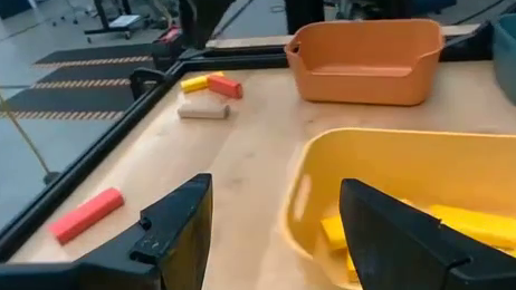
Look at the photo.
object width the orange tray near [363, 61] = 19.3 cm
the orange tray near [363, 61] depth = 59.6 cm
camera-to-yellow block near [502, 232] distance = 28.1 cm
